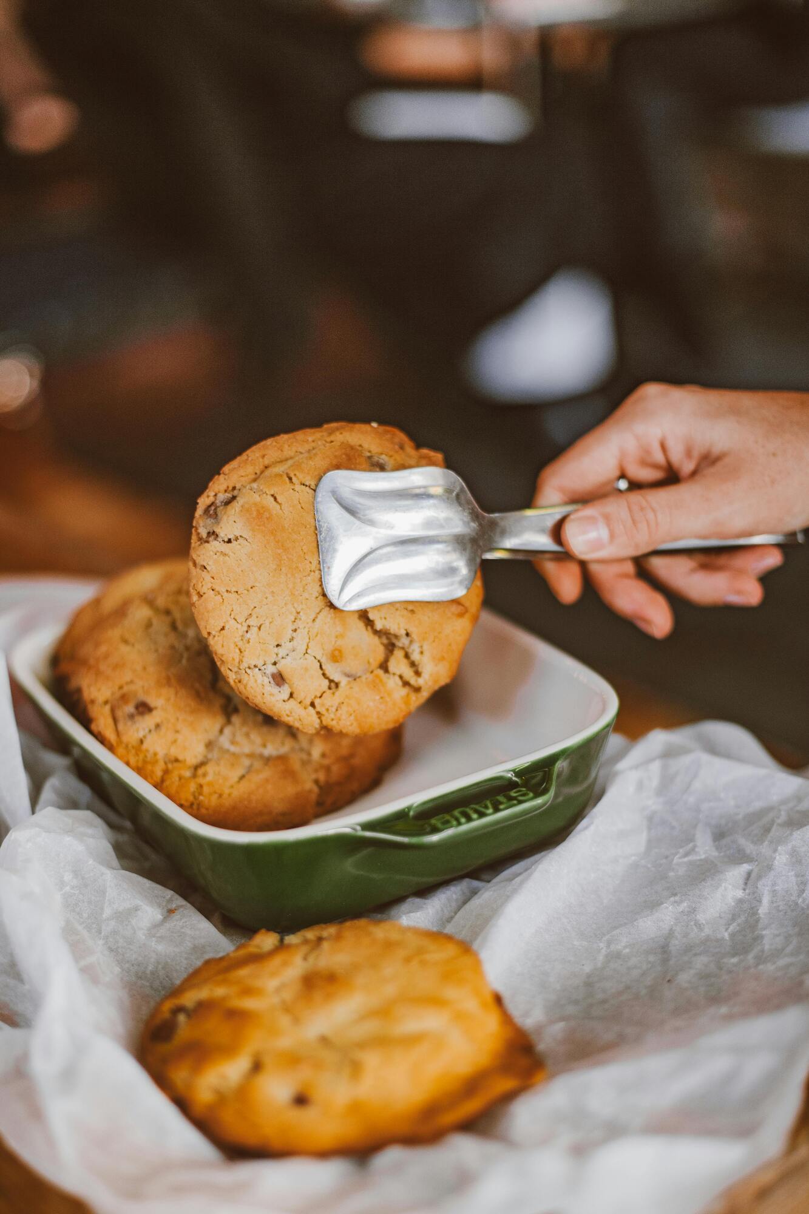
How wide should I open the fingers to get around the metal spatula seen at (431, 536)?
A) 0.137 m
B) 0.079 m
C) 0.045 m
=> C)
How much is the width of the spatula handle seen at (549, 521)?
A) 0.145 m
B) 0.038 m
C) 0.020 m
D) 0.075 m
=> C)
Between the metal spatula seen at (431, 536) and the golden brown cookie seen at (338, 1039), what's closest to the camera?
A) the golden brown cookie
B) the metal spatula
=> A)
